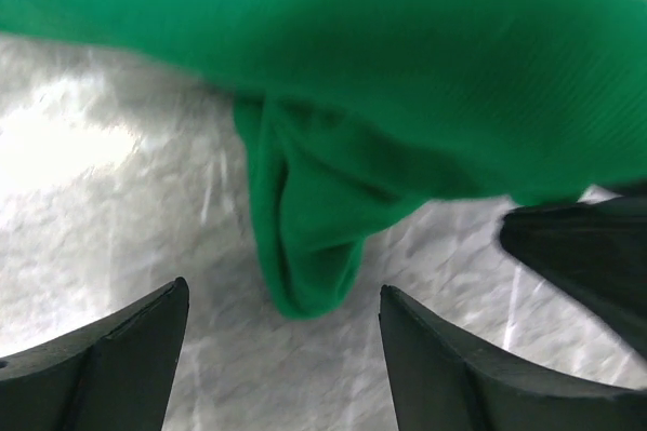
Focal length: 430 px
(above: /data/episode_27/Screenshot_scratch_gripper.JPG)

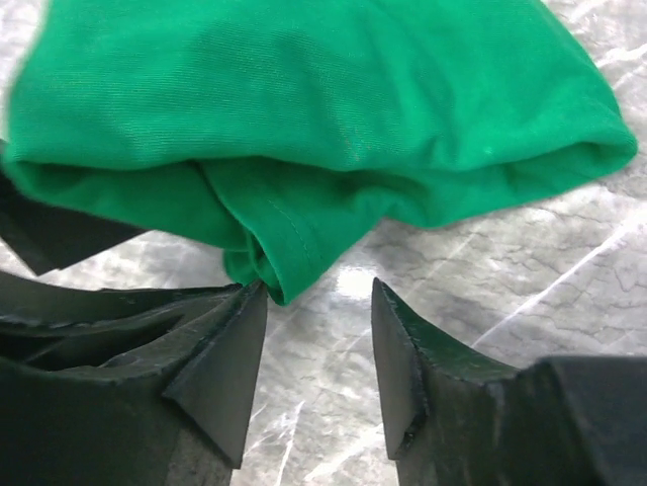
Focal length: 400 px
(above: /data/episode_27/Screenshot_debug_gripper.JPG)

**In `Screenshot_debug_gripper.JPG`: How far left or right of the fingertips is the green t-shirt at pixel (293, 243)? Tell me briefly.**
Should be 9 mm to the left.

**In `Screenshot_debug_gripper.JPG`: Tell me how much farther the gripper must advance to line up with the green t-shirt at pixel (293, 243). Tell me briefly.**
About 11 mm, forward only.

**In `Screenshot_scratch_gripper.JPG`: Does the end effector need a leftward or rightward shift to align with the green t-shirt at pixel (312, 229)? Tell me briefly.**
Should be right.

